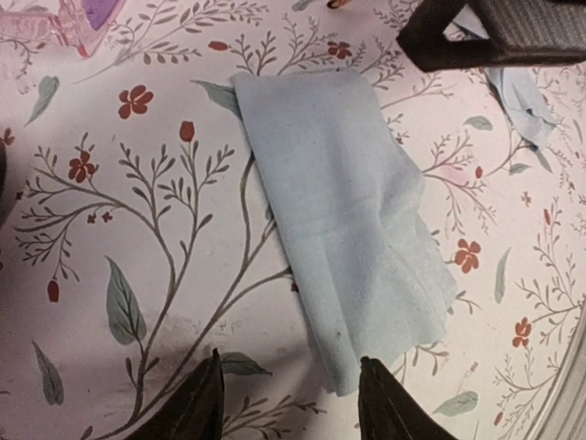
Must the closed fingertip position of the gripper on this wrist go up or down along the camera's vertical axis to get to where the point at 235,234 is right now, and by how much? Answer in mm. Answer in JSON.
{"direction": "up", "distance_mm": 45}

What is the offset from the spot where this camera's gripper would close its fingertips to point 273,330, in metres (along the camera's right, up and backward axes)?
(-0.006, 0.010, -0.015)

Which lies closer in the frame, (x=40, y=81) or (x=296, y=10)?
(x=40, y=81)

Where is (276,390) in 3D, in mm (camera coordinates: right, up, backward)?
(-5, -64, -103)

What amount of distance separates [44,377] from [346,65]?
0.195m

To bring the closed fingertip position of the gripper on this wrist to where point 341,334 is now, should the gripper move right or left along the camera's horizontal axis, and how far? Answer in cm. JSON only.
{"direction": "right", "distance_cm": 1.9}

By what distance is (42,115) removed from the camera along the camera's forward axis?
10.6 cm

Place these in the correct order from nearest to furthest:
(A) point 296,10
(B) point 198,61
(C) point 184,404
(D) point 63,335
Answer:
(C) point 184,404
(D) point 63,335
(B) point 198,61
(A) point 296,10

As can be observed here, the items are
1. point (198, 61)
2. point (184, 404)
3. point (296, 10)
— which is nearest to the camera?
point (184, 404)

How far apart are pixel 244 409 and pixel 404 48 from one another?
13.5 centimetres

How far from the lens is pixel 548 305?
14.2cm

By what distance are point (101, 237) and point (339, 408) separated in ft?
0.367

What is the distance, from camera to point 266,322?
109 millimetres

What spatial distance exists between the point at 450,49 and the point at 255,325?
0.117 meters

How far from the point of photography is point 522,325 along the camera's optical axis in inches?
5.25

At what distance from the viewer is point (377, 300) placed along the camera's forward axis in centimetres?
11.8

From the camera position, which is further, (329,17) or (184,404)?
(329,17)

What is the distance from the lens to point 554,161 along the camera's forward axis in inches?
6.85

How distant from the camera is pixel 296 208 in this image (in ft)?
0.390

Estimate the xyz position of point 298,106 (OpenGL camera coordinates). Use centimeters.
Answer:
(0.3, 4.7, -13.0)

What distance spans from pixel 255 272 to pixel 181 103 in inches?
3.01

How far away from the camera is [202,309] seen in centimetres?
10.4

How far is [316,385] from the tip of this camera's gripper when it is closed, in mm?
20

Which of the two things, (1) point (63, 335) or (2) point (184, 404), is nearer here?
(2) point (184, 404)

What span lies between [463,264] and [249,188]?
105 mm

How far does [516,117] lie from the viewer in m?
0.169

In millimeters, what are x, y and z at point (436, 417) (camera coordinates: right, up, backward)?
(67, -92, -112)
